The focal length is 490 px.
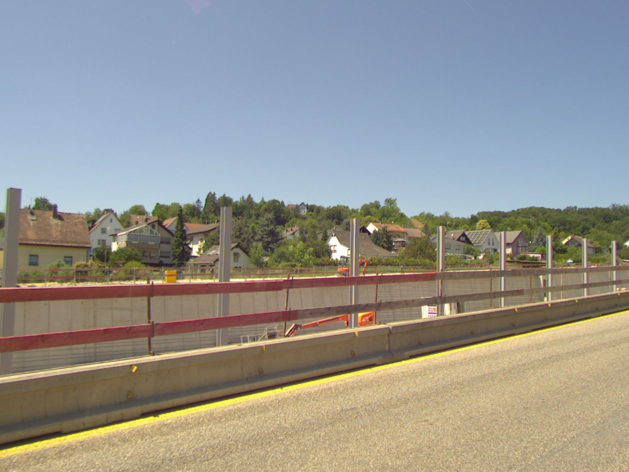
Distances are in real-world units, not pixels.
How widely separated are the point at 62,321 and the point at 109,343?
3110 millimetres

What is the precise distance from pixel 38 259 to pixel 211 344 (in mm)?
34923

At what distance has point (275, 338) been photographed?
107 feet

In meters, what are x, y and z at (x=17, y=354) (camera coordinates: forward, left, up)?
(27.47, 17.04, -6.50)

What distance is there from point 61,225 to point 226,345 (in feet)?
126

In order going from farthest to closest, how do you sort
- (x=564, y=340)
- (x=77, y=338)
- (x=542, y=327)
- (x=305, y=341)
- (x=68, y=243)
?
(x=68, y=243), (x=305, y=341), (x=77, y=338), (x=542, y=327), (x=564, y=340)

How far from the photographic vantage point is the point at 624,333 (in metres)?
9.31

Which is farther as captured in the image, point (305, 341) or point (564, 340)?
point (305, 341)

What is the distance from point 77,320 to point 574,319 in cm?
2806

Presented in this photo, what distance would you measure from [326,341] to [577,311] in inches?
1142

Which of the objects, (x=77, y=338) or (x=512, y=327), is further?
(x=77, y=338)

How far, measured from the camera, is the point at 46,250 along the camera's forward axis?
2324 inches

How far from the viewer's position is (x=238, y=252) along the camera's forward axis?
73732 millimetres

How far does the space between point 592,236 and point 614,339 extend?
78.6ft

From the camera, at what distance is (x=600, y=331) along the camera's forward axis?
959 centimetres

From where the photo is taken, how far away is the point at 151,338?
3278 cm

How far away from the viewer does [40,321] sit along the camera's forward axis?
93.9ft

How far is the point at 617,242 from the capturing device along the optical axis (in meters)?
33.0

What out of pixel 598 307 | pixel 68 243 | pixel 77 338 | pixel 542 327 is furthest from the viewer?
pixel 68 243

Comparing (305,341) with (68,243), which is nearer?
(305,341)

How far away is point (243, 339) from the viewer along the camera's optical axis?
37.5 meters

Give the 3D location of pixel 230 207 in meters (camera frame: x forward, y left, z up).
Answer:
(13.02, 2.24, 0.73)

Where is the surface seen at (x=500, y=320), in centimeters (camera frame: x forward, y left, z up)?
(911, -341, -150)
